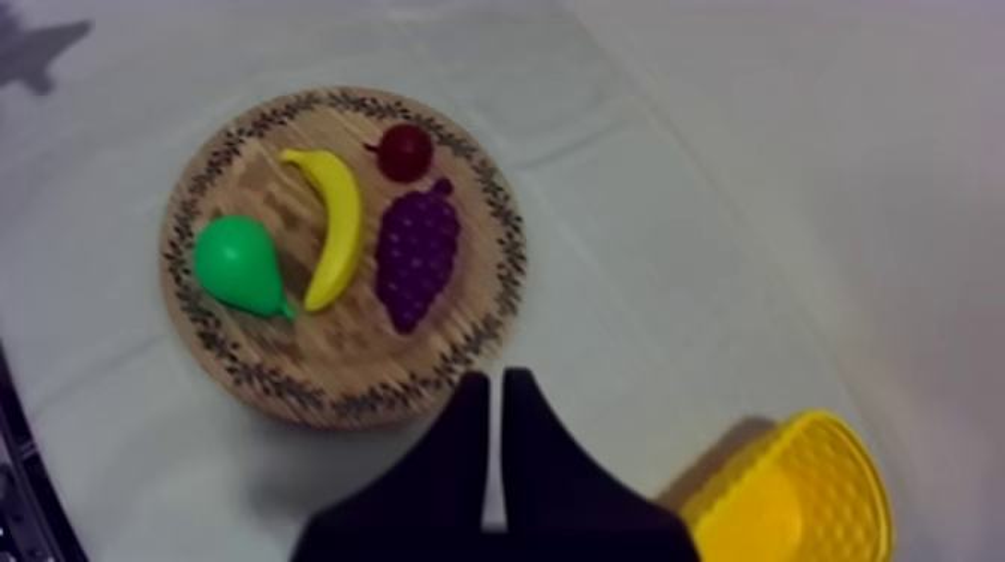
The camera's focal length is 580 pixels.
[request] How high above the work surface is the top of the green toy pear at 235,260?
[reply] 5.6 centimeters
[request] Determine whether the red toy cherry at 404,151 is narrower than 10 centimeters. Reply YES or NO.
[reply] YES
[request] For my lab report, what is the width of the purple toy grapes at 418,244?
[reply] 5.8 centimeters
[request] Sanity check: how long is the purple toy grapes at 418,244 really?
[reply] 10.8 centimeters
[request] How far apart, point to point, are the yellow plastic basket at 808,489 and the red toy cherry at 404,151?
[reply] 47.9 centimeters
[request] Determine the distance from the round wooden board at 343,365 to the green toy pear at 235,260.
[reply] 11.2 centimeters
